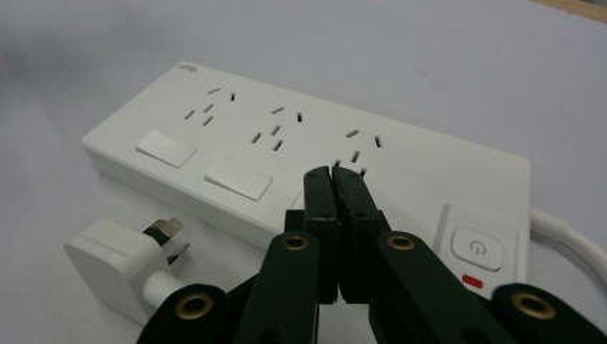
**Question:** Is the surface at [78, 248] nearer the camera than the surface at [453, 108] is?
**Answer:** yes

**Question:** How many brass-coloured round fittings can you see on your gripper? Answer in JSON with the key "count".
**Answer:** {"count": 4}

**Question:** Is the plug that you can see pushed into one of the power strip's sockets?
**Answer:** No, it's beside the strip.

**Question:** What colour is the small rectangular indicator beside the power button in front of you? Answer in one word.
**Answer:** Red

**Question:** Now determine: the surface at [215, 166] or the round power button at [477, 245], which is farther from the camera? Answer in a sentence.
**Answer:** Between the round power button at [477, 245] and the surface at [215, 166], the one that lies farther from the camera is the surface at [215, 166].

